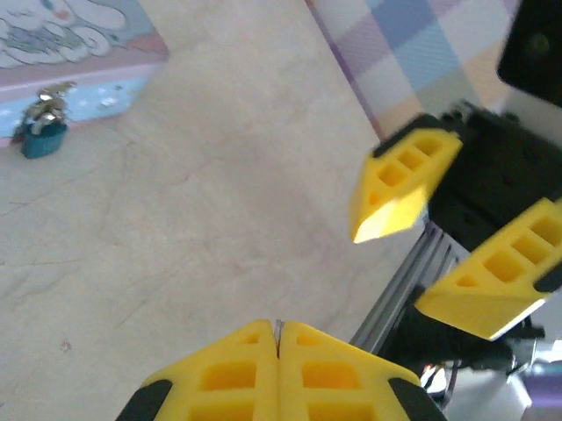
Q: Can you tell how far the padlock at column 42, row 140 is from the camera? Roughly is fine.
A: Approximately 22 centimeters.
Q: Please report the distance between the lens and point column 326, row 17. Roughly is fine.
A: 70 centimeters, roughly.
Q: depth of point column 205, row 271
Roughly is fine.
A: Its depth is about 29 centimeters.
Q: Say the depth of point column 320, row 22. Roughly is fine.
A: The depth is 71 centimeters.
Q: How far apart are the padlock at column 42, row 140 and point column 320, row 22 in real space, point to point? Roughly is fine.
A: Best guess: 65 centimeters.
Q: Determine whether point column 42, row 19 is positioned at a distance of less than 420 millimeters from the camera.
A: Yes.
